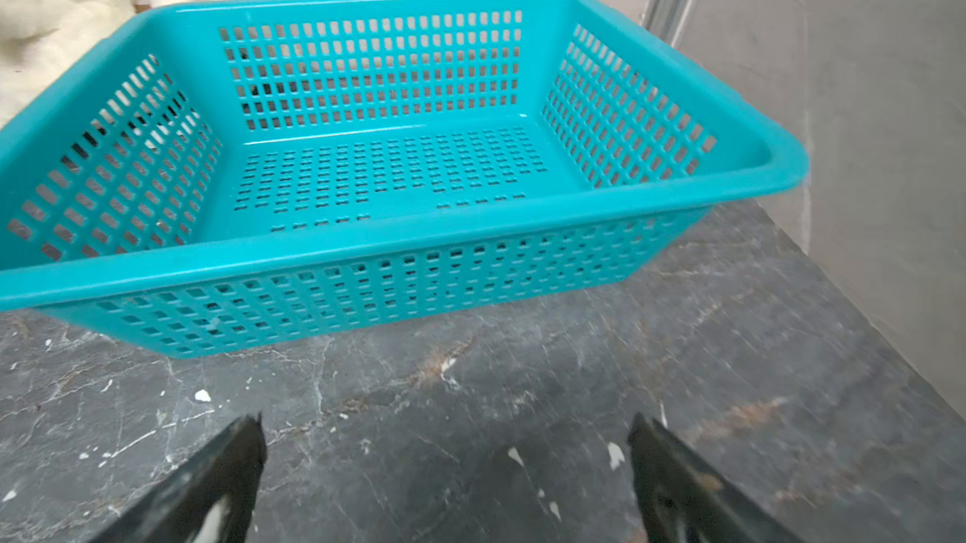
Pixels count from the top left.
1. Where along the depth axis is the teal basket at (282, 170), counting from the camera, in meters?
0.311 m
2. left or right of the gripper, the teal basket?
left
